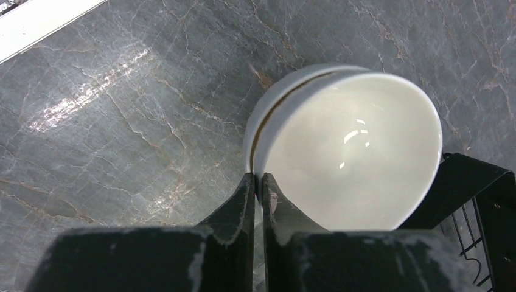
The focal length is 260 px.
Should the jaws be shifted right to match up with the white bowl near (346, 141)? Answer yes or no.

Yes.

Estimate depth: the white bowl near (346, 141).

6.9 in.

